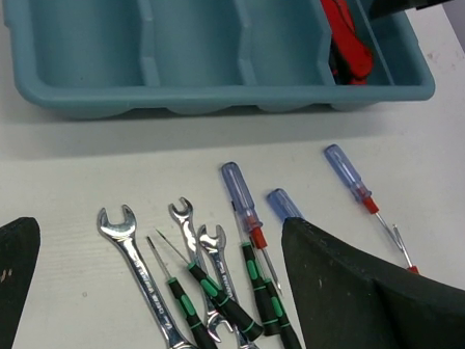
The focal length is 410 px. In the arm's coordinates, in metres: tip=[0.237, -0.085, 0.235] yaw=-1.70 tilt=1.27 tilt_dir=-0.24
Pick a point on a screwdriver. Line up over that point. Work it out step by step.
Screwdriver: at (208, 347)
Going straight down, the gripper lands at: (78, 292)
Error right in the picture ~ 0.122 m
Error up in the picture ~ -0.048 m
Picture right, in the arm's axes = (cos(yaw), sin(yaw)) = (cos(-1.70), sin(-1.70)) = (-0.129, -0.992)
Picture up, in the arm's axes = (-sin(yaw), cos(yaw)) = (0.992, -0.129)
Move = error right * picture right + error up * picture up = 0.122 * (-0.129, -0.992) + (-0.048) * (0.992, -0.129) = (-0.063, -0.115) m
New position = tip + move = (0.237, -0.085) + (-0.063, -0.115) = (0.174, -0.200) m
Length of the move = sqrt((-0.063)**2 + (-0.115)**2) = 0.131 m
Lined up before the move (within 0.02 m)? 0.131 >= 0.02, so no
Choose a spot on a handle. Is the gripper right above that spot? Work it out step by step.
Handle: at (228, 307)
Going straight down, the gripper lands at: (78, 292)
Error right in the picture ~ 0.144 m
Error up in the picture ~ -0.012 m
Picture right, in the arm's axes = (cos(yaw), sin(yaw)) = (cos(-1.70), sin(-1.70)) = (-0.129, -0.992)
Picture up, in the arm's axes = (-sin(yaw), cos(yaw)) = (0.992, -0.129)
Move = error right * picture right + error up * picture up = 0.144 * (-0.129, -0.992) + (-0.012) * (0.992, -0.129) = (-0.030, -0.141) m
New position = tip + move = (0.237, -0.085) + (-0.030, -0.141) = (0.207, -0.226) m
Length of the move = sqrt((-0.030)**2 + (-0.141)**2) = 0.144 m
Lined up (within 0.02 m)? 0.144 >= 0.02, so no
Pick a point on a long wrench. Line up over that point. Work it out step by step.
Long wrench: at (120, 235)
Going straight down, the gripper lands at: (78, 292)
Error right in the picture ~ 0.036 m
Error up in the picture ~ 0.056 m
Picture right, in the arm's axes = (cos(yaw), sin(yaw)) = (cos(-1.70), sin(-1.70)) = (-0.129, -0.992)
Picture up, in the arm's axes = (-sin(yaw), cos(yaw)) = (0.992, -0.129)
Move = error right * picture right + error up * picture up = 0.036 * (-0.129, -0.992) + 0.056 * (0.992, -0.129) = (0.051, -0.043) m
New position = tip + move = (0.237, -0.085) + (0.051, -0.043) = (0.288, -0.128) m
Length of the move = sqrt(0.051**2 + (-0.043)**2) = 0.067 m
Lined up before the move (within 0.02 m)? 0.067 >= 0.02, so no
